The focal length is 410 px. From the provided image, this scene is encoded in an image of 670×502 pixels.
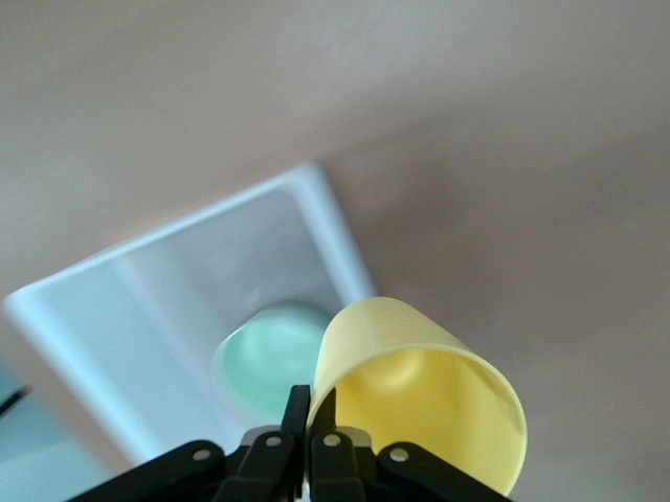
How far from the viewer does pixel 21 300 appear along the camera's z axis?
17.15 inches

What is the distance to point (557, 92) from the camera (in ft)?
1.014

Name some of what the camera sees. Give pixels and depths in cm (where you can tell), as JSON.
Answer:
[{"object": "cup", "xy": [425, 404], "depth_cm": 21.0}, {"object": "clear bin", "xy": [335, 225]}, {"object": "bowl", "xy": [271, 356], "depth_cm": 43.0}]

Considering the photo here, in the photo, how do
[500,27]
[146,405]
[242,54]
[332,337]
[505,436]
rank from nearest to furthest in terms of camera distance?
[505,436]
[332,337]
[500,27]
[242,54]
[146,405]

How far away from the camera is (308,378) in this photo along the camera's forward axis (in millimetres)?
436

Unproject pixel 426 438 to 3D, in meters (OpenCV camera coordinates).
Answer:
(0.042, 0.088, 0.193)

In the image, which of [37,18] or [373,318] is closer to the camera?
[373,318]

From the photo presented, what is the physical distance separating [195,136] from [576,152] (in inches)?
12.49

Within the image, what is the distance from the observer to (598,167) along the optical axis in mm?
330

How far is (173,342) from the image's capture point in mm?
439

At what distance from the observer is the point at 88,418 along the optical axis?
1.675 feet

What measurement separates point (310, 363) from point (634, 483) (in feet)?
1.363

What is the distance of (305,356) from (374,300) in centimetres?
22.9

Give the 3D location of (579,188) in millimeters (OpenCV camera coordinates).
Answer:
(203, -56, 339)

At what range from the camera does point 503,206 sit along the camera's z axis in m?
0.351

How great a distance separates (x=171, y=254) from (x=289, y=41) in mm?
222

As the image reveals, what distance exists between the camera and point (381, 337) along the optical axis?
0.157 meters

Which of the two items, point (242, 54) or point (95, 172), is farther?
point (95, 172)
